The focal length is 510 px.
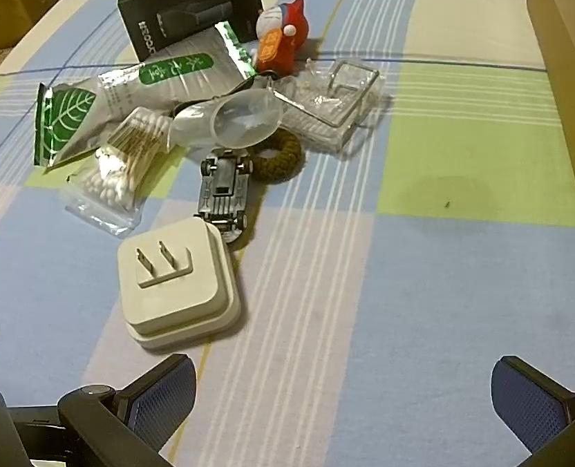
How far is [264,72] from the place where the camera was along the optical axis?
40.9 cm

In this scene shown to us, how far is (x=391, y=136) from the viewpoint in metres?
0.360

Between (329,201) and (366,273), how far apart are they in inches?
2.42

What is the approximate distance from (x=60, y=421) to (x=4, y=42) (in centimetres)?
146.8

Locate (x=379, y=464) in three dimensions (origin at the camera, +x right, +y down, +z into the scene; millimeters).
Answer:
(41, 108, 222)

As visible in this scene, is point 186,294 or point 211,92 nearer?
point 186,294

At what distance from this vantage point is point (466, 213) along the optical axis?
306mm

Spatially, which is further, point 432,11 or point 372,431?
point 432,11

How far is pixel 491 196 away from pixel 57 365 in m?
0.290

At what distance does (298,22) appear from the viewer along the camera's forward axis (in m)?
0.420

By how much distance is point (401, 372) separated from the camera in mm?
249

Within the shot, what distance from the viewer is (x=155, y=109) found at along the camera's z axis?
0.403m

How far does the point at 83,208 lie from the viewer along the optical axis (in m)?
0.354

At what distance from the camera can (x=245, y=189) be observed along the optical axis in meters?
0.323

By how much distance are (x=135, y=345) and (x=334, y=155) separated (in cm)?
18.4

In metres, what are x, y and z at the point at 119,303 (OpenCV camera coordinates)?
(-0.104, 0.043, 0.307)

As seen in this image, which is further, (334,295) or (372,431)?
(334,295)

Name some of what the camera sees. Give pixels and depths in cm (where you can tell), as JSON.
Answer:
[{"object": "red-and-white figurine", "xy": [280, 34], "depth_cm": 40.4}, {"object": "green-and-silver pouch", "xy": [115, 92], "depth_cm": 39.6}, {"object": "toy car", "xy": [226, 191], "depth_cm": 32.3}, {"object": "clear plastic cup", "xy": [233, 120]}, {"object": "white plug adapter", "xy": [179, 282], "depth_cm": 26.8}, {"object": "brown hair tie", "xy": [282, 161]}]
